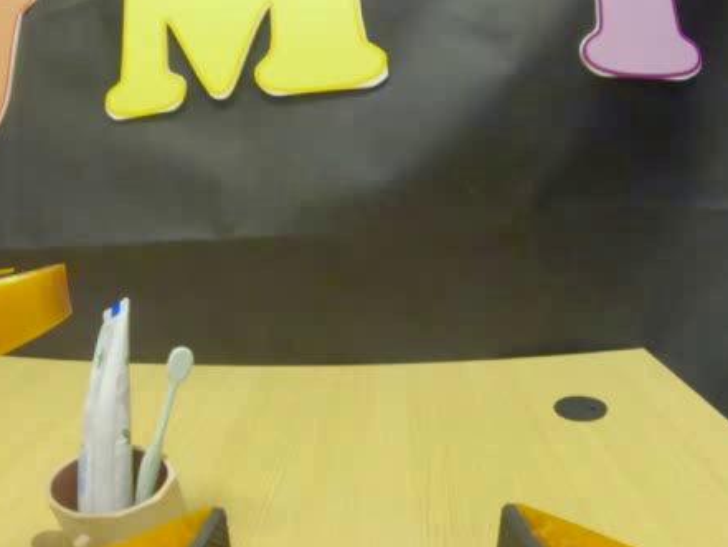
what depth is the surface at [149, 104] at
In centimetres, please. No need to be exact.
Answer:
56 cm
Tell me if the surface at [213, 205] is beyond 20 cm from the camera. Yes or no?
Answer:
yes
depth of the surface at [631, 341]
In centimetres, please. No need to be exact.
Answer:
58 cm
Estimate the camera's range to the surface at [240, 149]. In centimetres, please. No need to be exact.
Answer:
56 cm
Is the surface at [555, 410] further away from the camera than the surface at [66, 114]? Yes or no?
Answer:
no
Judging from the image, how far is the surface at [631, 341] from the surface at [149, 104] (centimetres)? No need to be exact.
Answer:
67 cm
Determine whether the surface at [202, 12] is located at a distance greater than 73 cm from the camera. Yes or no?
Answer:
no
